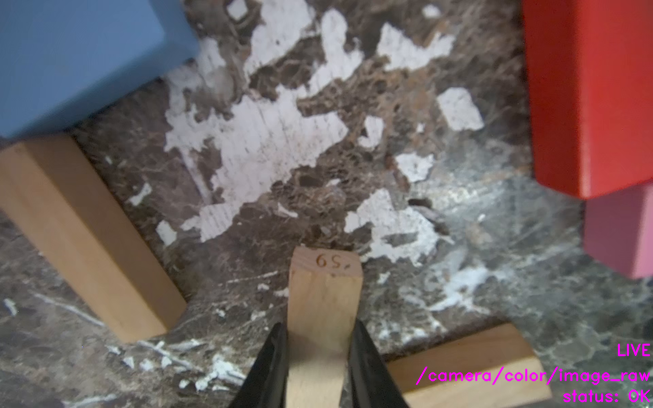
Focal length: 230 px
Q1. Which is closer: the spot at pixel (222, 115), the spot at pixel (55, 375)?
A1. The spot at pixel (222, 115).

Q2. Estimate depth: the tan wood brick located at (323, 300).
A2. 3.1 inches.

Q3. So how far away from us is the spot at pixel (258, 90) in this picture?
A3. 2.7 inches.

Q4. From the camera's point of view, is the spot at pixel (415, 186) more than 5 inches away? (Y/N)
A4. N.

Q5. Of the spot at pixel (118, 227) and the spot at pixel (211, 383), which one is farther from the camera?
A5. The spot at pixel (211, 383).

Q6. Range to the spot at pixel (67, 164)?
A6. 3.0 inches.

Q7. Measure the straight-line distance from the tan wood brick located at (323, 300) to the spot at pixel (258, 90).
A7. 2.7 inches.

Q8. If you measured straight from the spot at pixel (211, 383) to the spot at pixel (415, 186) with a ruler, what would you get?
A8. 5.6 inches.

